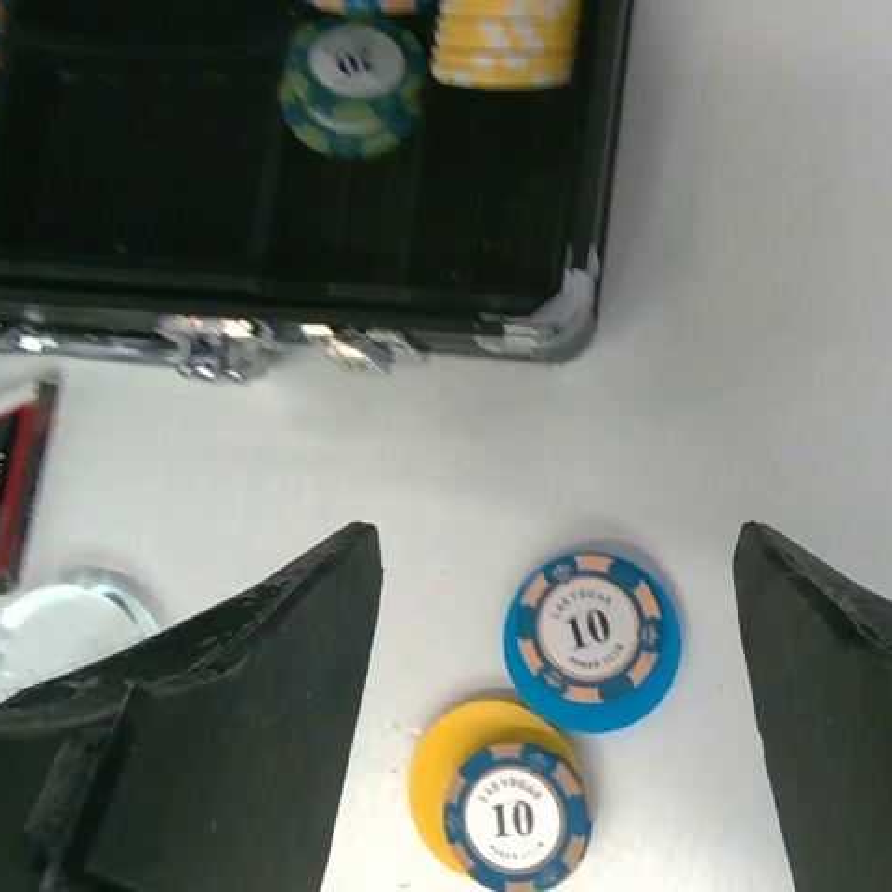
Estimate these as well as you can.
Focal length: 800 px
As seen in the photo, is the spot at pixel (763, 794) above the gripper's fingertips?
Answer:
no
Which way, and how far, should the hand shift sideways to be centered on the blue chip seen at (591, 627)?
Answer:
0.9 cm to the right
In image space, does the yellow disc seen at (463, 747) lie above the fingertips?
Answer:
no
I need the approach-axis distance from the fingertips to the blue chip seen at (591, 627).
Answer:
1.9 cm
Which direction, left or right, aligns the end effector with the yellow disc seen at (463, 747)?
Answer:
left
